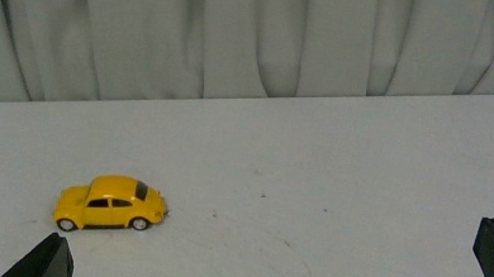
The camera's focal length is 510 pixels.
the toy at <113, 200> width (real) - 1.8 in
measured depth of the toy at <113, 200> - 17.3 in
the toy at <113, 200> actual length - 3.8 in
